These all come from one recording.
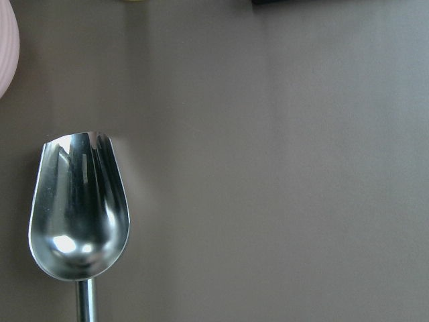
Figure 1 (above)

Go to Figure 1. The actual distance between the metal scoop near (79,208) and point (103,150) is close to 6.3 cm.
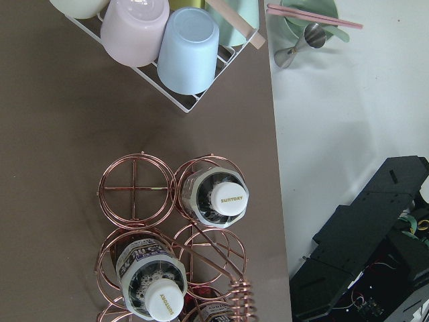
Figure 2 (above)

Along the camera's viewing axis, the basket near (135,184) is 46.2 cm out.
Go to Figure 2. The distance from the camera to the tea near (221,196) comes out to 27.6 cm.
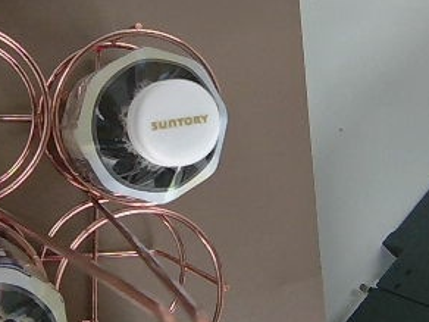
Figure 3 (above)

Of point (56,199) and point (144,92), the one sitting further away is point (56,199).
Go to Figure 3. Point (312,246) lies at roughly 49.5 cm from the camera.
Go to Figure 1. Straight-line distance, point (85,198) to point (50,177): 4.1 cm.
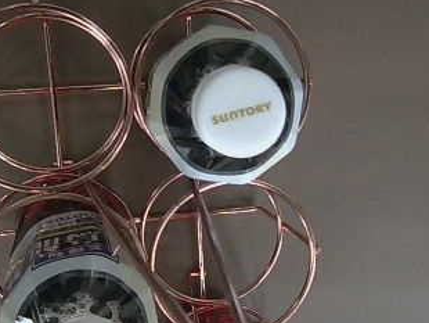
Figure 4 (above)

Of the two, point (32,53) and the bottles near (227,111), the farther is point (32,53).
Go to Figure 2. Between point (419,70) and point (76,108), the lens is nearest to point (76,108).
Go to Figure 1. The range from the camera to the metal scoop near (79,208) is 30.9 cm.
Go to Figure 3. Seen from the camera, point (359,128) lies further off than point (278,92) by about 14.3 cm.
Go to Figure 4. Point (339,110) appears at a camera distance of 44.8 cm.
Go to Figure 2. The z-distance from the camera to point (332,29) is 63.4 cm.
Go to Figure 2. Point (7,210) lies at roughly 41.1 cm from the camera.
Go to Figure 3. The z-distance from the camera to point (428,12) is 65.0 cm.
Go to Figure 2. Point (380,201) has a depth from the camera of 59.1 cm.
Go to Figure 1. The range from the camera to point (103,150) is 31.8 cm.
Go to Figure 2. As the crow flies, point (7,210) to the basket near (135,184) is 16.7 cm.
